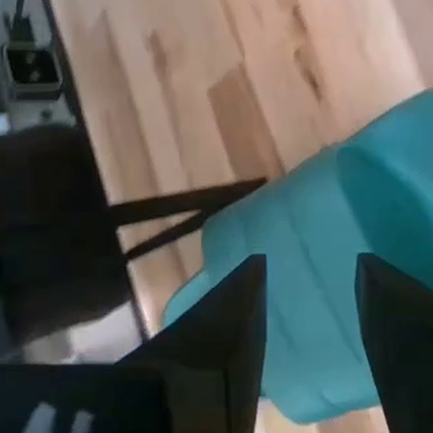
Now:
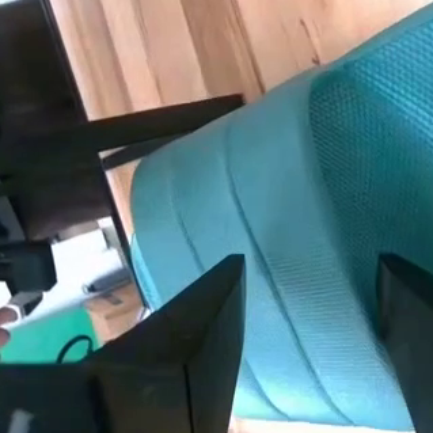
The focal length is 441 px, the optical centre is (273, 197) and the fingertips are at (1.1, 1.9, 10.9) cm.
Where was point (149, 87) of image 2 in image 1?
[181, 181]
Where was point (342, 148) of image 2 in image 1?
[363, 199]
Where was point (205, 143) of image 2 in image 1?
[263, 200]
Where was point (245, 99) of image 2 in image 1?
[268, 178]
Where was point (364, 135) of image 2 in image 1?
[376, 190]
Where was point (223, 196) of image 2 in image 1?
[287, 235]
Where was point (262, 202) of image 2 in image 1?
[319, 237]
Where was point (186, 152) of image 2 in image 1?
[248, 208]
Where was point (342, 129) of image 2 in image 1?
[361, 186]
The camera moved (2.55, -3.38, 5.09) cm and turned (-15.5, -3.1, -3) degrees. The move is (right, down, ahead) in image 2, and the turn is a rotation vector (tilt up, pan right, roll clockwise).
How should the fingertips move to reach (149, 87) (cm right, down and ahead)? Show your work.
In image 1: (181, 181)
Lens distortion: small
With the camera's turn undone = (181, 181) rotated by (15.5, 3.1, 3) degrees = (206, 54)
Disparity in x = 206 - 149 = 57 px
Pixels from centre = 206 - 273 = -67 px
Depth = (focal length * move right - pixels from centre * move ahead) / disparity = (441 * 2.55 - (-67) * 5.09) / 57 = (1124.55 - (-341.03)) / 57 = 1465.58 / 57 = 25.7 cm
Right of the camera = (x - centre x) * depth / focal length = (149 - 273) * 25.7 / 441 = -7.2 cm
Down from the camera = (y - centre y) * depth / focal length = (87 - 197) * 25.7 / 441 = -6.4 cm
From the fingertips = (right, down, depth) - fingertips = (-7.2, -6.4, 25.7) - (1.1, 1.9, 10.9) = (-8.3, -8.3, 14.8) cm
Between the fingers? no
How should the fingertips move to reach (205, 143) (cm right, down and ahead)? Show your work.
In image 1: (263, 200)
Lens distortion: small
With the camera's turn undone = (263, 200) rotated by (15.5, 3.1, 3) degrees = (290, 78)
Disparity in x = 290 - 205 = 85 px
Pixels from centre = 290 - 273 = 17 px
Depth = (focal length * move right - pixels from centre * move ahead) / disparity = (441 * 2.55 - 17 * 5.09) / 85 = (1124.55 - 86.53) / 85 = 1038.02 / 85 = 12.2 cm
Right of the camera = (x - centre x) * depth / focal length = (205 - 273) * 12.2 / 441 = -1.9 cm
Down from the camera = (y - centre y) * depth / focal length = (143 - 197) * 12.2 / 441 = -1.5 cm
From the fingertips = (right, down, depth) - fingertips = (-1.9, -1.5, 12.2) - (1.1, 1.9, 10.9) = (-3.0, -3.4, 1.3) cm
Between the fingers? no
